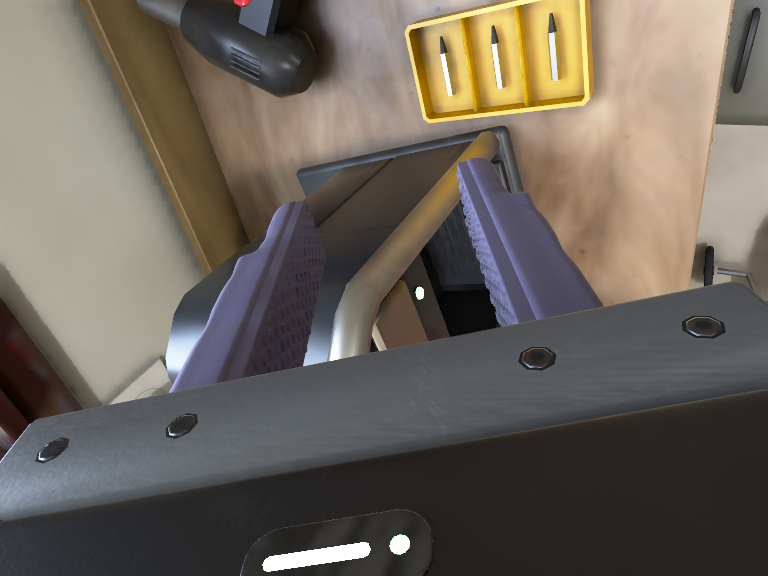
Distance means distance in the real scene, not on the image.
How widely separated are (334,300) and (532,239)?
172 millimetres

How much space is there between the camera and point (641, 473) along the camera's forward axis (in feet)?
0.164

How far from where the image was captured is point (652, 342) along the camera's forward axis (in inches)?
2.58

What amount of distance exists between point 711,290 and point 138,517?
7.9 cm

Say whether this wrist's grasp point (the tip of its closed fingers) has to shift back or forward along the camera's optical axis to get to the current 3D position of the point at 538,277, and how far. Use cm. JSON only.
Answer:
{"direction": "back", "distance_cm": 8.1}

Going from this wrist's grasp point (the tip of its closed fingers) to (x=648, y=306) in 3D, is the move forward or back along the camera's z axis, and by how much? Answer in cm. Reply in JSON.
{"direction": "back", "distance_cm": 11.2}

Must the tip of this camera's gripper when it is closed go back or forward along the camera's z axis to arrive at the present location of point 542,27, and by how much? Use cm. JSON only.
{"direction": "forward", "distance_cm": 18.3}

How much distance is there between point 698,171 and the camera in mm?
376

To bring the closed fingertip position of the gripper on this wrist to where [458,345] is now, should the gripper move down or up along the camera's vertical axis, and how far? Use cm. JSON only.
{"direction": "down", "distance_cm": 3.5}

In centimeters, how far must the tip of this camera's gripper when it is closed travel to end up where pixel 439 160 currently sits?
24.3

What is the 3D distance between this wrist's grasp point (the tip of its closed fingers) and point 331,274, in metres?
0.122

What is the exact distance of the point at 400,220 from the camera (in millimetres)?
333

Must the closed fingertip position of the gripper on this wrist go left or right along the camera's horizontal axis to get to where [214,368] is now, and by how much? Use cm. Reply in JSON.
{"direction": "left", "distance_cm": 3.5}

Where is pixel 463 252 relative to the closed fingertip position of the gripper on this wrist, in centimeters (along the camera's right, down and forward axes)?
(7.2, -0.6, 29.9)

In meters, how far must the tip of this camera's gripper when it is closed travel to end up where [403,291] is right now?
0.122

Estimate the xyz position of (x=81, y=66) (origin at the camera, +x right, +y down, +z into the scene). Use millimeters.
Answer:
(-282, -206, 487)

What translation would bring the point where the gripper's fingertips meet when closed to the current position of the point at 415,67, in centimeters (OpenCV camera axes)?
(2.3, -14.7, 22.6)

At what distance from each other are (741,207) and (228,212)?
1.042 m

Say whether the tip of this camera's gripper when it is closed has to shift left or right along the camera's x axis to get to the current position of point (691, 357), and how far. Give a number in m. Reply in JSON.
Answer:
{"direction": "right", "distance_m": 0.035}

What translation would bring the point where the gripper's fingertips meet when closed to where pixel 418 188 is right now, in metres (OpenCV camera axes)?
(0.023, -0.045, 0.189)
